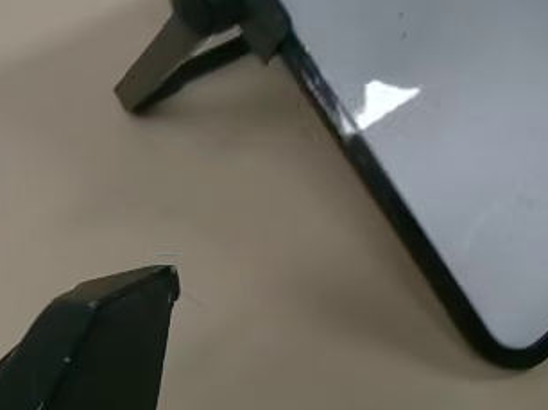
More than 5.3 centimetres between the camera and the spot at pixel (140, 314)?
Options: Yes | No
Yes
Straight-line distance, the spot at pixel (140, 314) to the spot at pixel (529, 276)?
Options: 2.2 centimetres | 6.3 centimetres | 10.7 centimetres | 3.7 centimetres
10.7 centimetres
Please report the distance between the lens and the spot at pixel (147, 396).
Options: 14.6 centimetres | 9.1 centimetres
9.1 centimetres
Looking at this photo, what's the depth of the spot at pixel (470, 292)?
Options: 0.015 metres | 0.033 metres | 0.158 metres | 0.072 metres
0.158 metres
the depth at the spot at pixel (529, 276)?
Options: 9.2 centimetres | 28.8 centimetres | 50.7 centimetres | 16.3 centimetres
16.3 centimetres
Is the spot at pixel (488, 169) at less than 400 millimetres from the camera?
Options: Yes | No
Yes
